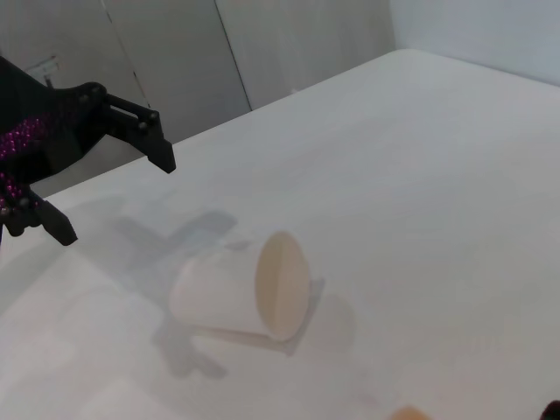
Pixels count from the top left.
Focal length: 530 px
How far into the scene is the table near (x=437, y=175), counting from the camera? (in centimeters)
48.7 centimeters.
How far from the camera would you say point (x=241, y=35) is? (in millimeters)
1881 millimeters.
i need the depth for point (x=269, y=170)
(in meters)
0.575 meters.
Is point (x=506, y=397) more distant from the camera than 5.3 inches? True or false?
True.
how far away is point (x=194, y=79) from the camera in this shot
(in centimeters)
202.4 centimeters.
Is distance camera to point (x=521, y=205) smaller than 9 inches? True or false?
False.
